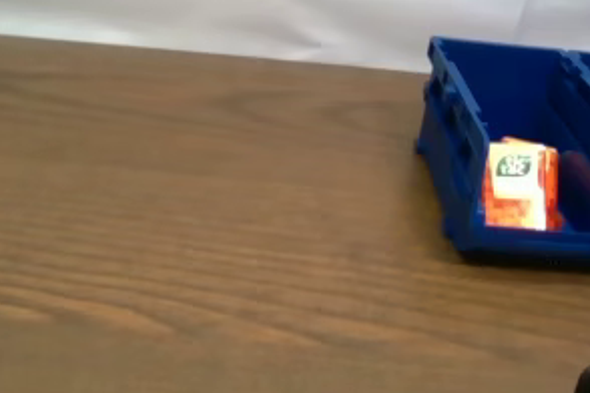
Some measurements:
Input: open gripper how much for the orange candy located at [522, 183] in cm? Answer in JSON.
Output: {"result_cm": 4.2}
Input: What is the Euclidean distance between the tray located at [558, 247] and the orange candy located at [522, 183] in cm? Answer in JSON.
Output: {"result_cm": 4.1}
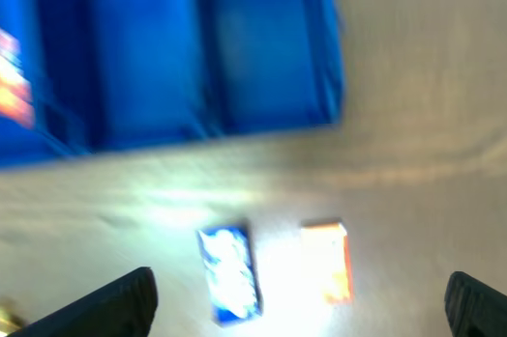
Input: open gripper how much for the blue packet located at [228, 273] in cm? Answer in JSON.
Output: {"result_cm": 4.3}
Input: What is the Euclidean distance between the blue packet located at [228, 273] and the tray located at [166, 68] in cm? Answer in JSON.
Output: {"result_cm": 18.5}
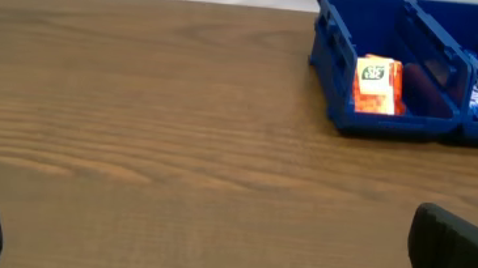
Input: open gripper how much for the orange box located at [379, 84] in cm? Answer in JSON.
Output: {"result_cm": 4.2}
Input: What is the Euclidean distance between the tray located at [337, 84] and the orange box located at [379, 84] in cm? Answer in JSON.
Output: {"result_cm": 3.6}
